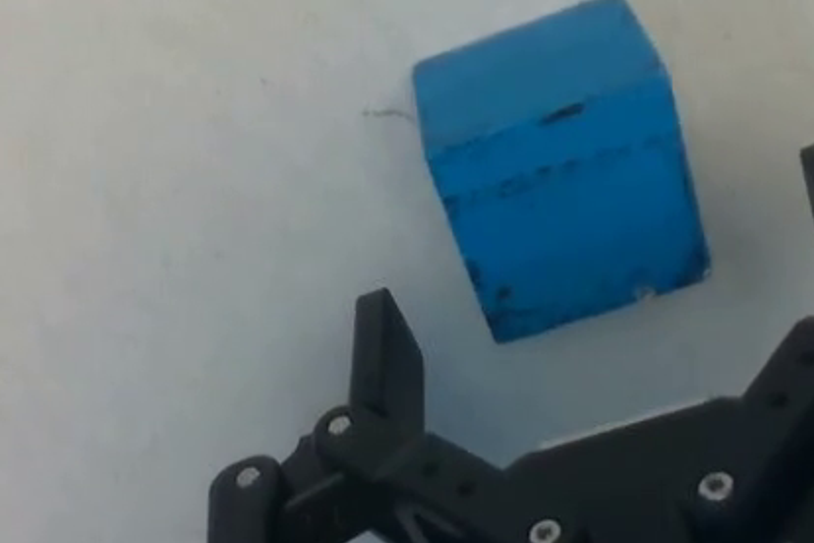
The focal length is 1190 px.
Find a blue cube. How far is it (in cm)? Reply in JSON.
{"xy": [559, 162], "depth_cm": 23.7}
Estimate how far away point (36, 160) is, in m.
0.282
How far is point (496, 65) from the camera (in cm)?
25.6
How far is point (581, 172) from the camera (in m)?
0.238
